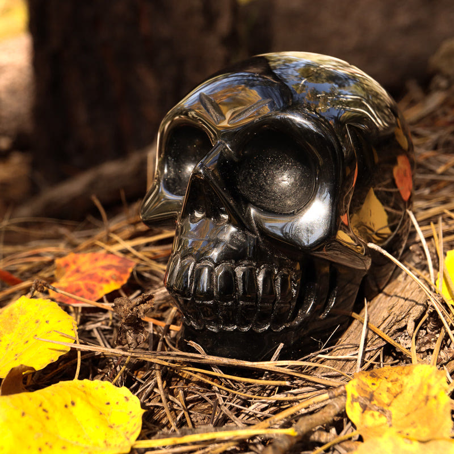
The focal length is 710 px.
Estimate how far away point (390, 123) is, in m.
0.299
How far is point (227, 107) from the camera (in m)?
0.285
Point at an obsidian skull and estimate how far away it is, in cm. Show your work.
Position in the image: (280, 200)
Opposite edges: (230, 354), (325, 57)
Span in pixels = sqrt((325 - 230)^2 + (354 - 57)^2) = 312 px
True span ≈ 12.5 cm
Depth = focal length * true span / span in pixels = 710 * 12.5 / 312 = 28.4 cm
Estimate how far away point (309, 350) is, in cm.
29.6
